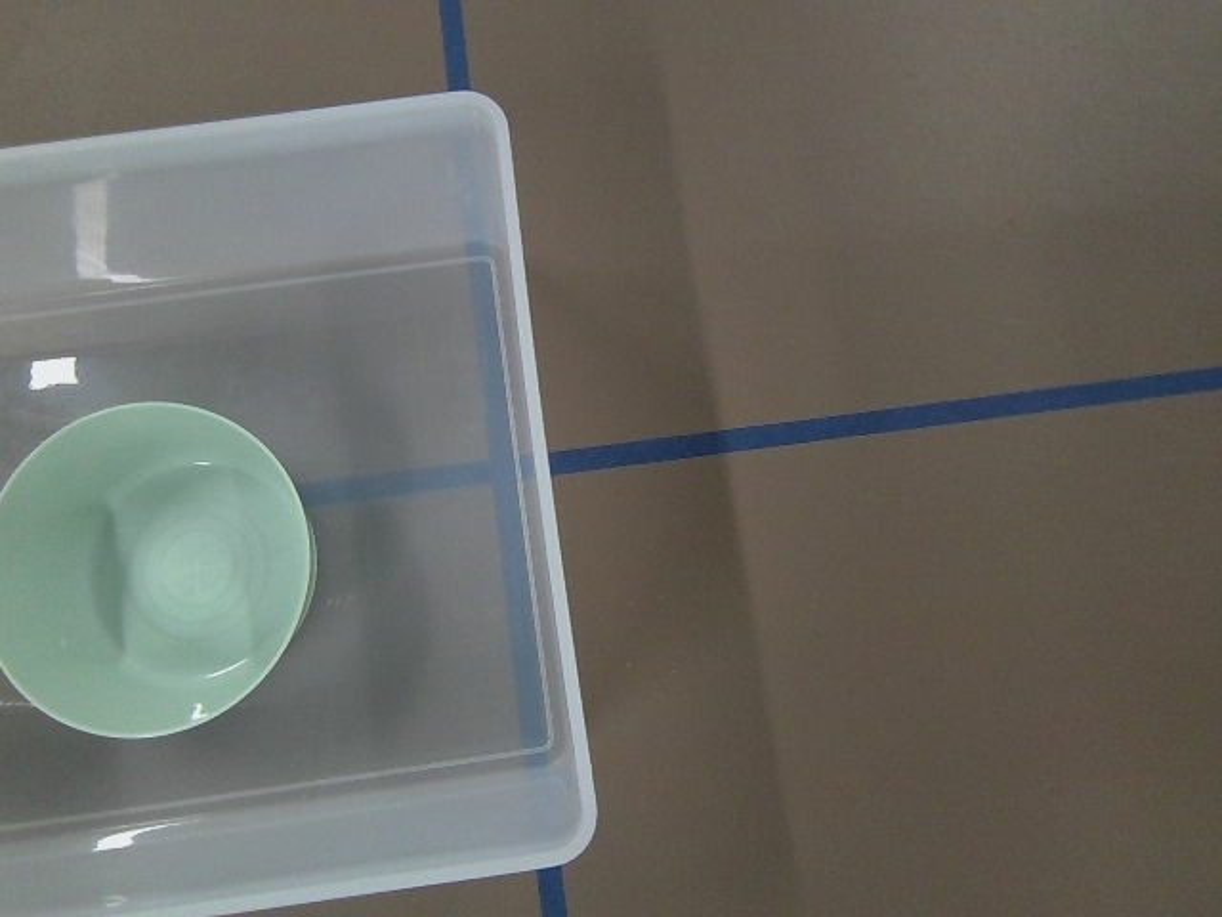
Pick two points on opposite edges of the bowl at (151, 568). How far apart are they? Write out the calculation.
Real size ~ 12.4 cm
Edge pixels: (158, 402), (158, 736)
Apparent size = 736 - 402 = 334 px
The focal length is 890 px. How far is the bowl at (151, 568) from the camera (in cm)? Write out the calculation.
Distance = focal length * real size / apparent size = 890 * 12.4 / 334 = 33.0 cm
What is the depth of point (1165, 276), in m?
0.393
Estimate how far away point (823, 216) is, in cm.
39.4
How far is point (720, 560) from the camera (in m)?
0.371
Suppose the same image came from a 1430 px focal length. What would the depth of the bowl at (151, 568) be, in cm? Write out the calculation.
Distance = focal length * real size / apparent size = 1430 * 12.4 / 334 = 53.1 cm
